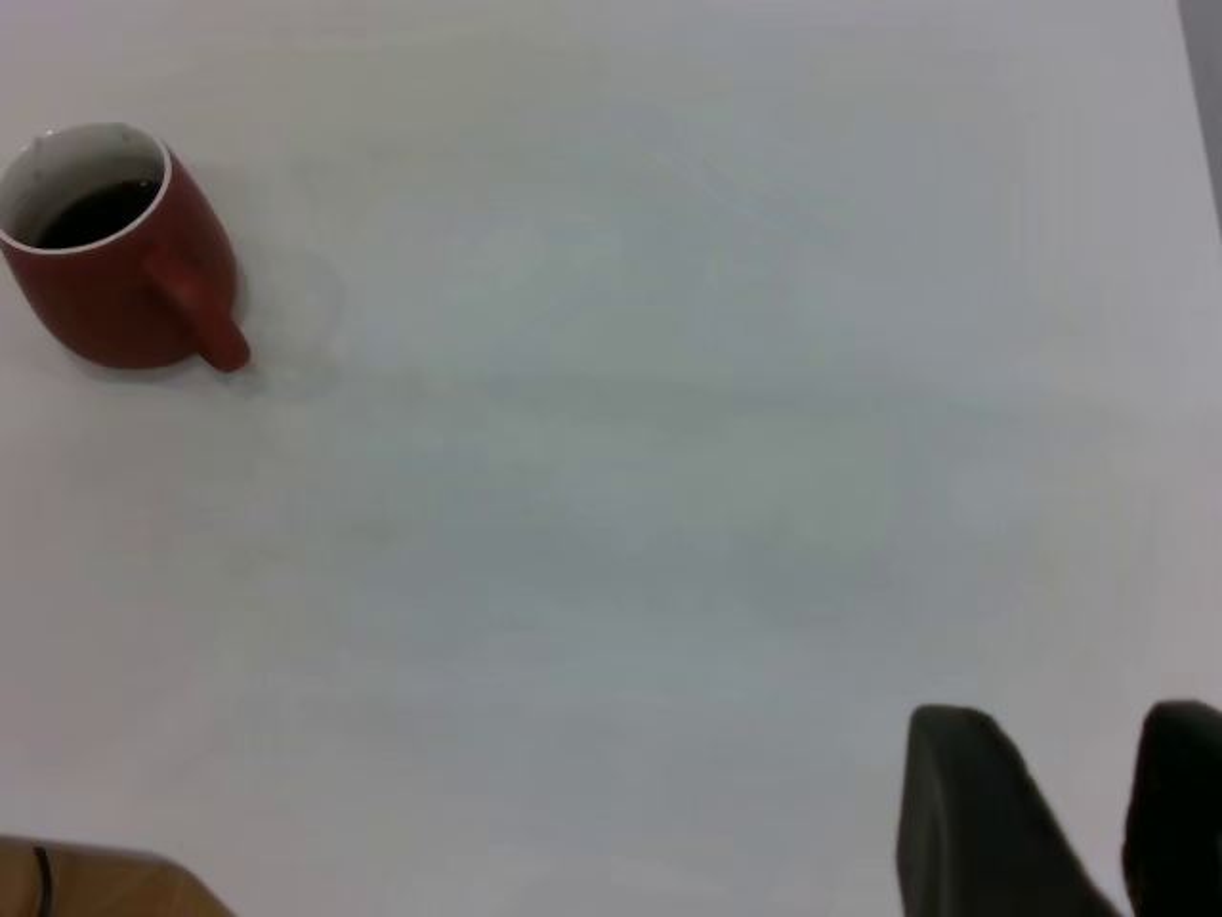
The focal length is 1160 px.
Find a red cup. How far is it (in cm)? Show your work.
Pixel: (142, 297)
Opposite edges: (98, 124), (135, 368)
Apparent span = sqrt((135 - 98)^2 + (368 - 124)^2) = 247 px
True span ≈ 11.4 cm
Distance from the camera = focal length * true span / apparent span = 1160 * 11.4 / 247 = 53.5 cm
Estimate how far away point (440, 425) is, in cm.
55.0
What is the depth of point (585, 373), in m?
0.564
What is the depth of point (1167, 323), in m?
0.580
